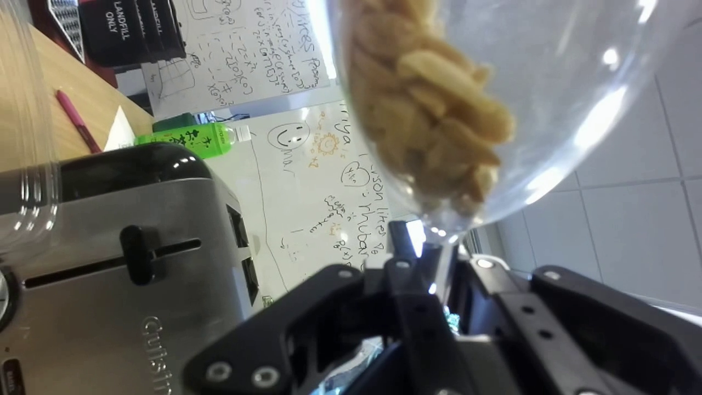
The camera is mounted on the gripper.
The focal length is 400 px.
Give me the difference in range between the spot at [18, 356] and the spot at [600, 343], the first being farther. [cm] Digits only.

11.7

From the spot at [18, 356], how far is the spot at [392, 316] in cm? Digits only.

23.6

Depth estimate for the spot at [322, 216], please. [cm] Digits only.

108.9

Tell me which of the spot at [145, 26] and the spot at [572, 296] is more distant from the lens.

spot at [145, 26]

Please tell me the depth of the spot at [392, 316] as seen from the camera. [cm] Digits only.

10.6

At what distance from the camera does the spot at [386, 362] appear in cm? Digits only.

8.8

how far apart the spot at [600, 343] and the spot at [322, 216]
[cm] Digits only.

99.2

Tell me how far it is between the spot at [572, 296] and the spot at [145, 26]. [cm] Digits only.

158.1

